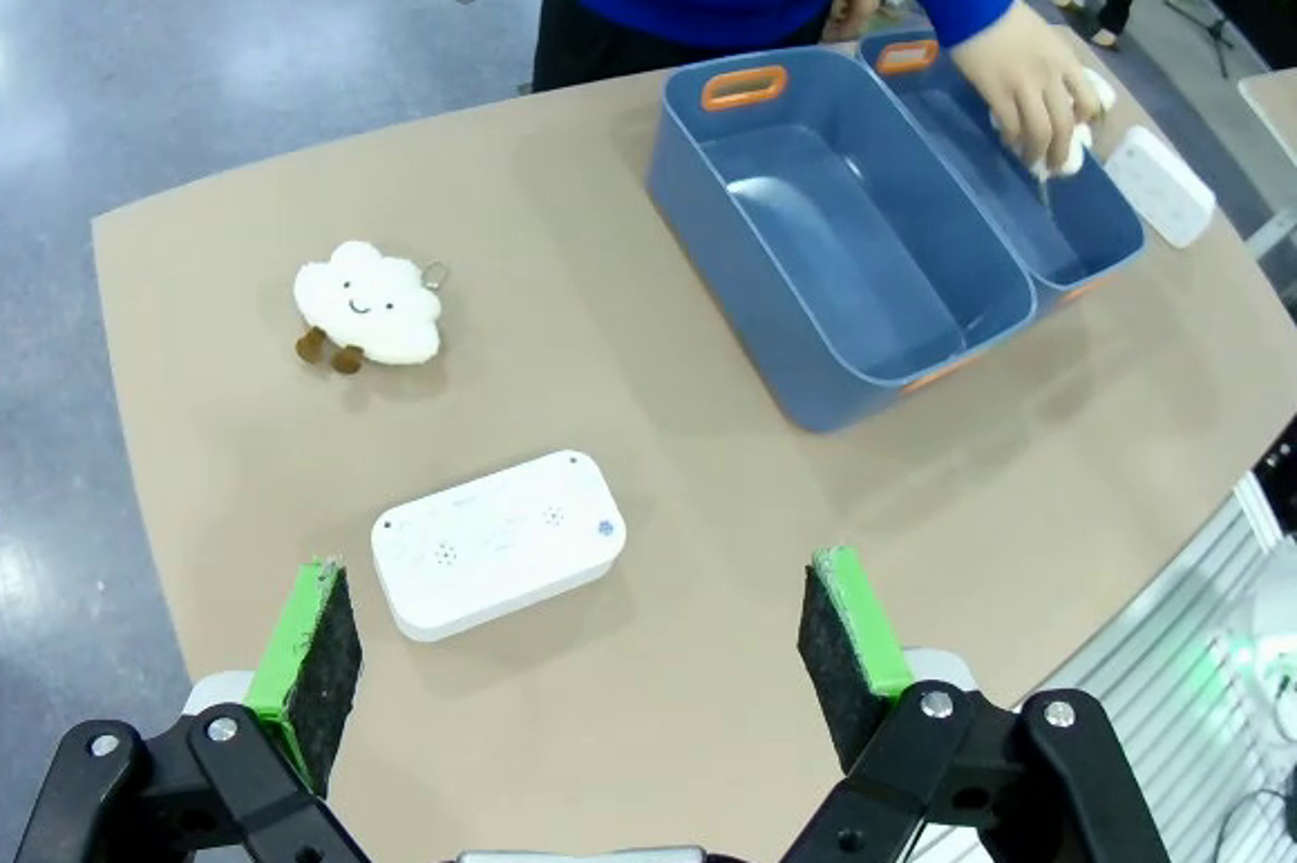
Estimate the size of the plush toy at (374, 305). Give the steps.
Physical span ≈ 9.0 cm
Edges: (301, 309), (439, 303)
Span in the image = √((439 - 301)² + (309 - 303)²) = 138 px
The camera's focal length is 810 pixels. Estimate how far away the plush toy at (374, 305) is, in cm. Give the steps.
Depth = focal length × physical span / span in the image = 810 × 9.0 / 138 = 52.8 cm
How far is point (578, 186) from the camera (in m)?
0.62
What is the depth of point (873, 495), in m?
0.54
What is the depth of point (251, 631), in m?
0.43
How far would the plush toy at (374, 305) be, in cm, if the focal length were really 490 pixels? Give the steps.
Depth = focal length × physical span / span in the image = 490 × 9.0 / 138 = 32.0 cm
